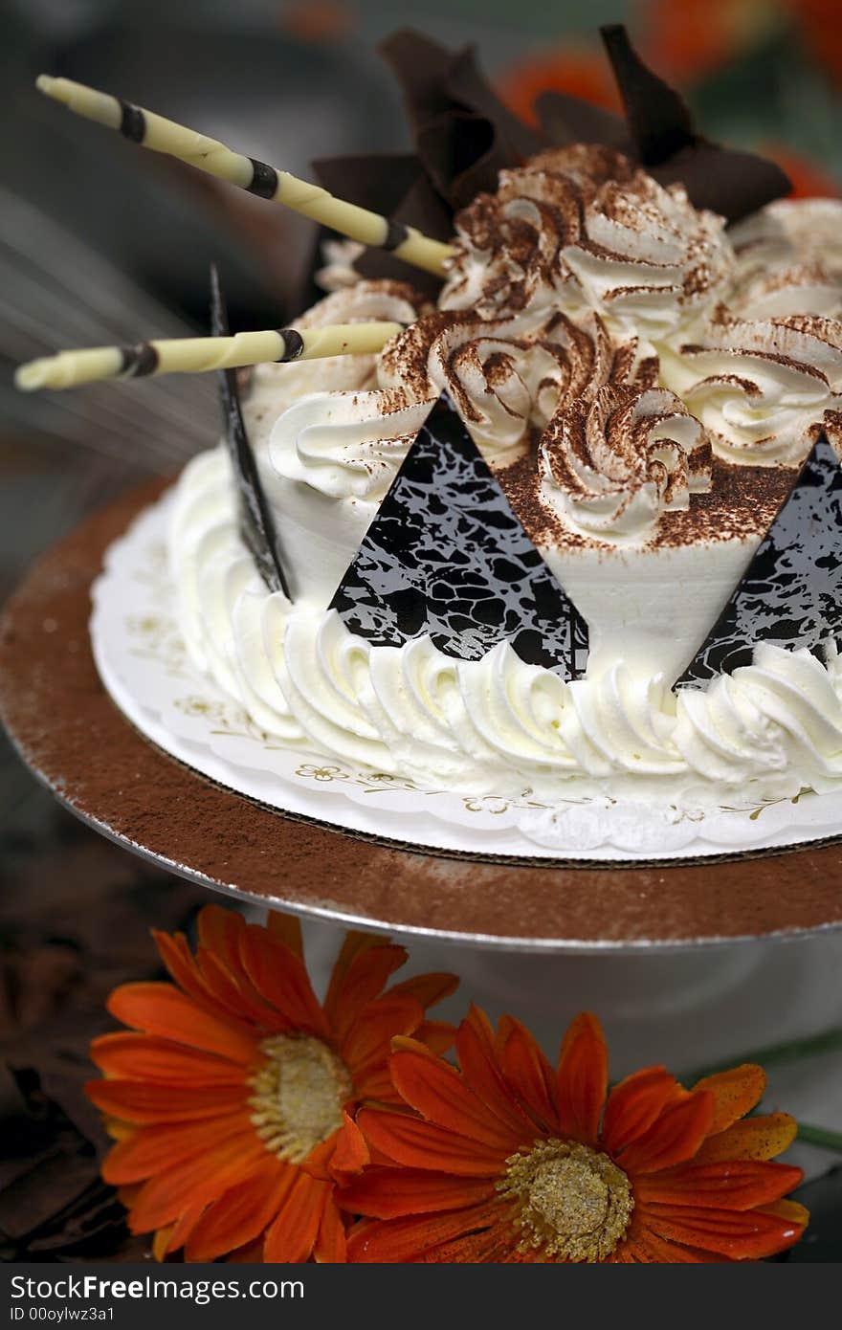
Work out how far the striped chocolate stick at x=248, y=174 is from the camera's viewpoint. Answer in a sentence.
Measured from the camera, the striped chocolate stick at x=248, y=174 is 465 millimeters away.
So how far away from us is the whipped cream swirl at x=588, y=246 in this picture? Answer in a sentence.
The estimated depth of the whipped cream swirl at x=588, y=246 from the camera is 513 millimeters.
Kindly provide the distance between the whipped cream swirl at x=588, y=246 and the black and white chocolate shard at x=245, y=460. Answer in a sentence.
The vector from the whipped cream swirl at x=588, y=246 to the black and white chocolate shard at x=245, y=460 has a length of 102 millimeters.
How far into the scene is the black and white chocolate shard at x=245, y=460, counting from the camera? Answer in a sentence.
From the look of it, the black and white chocolate shard at x=245, y=460 is 522 millimeters from the camera.
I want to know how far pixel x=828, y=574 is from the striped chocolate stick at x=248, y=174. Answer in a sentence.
distance from pixel x=828, y=574 to the striped chocolate stick at x=248, y=174 is roughly 162 millimeters
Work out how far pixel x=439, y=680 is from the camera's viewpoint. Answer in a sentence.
Pixel x=439, y=680 lies at roughly 489 millimeters from the camera.
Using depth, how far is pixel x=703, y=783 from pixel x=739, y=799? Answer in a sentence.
The direct distance between pixel x=703, y=783 and pixel x=739, y=799 works out to 9 millimeters.
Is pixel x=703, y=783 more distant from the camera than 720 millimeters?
no
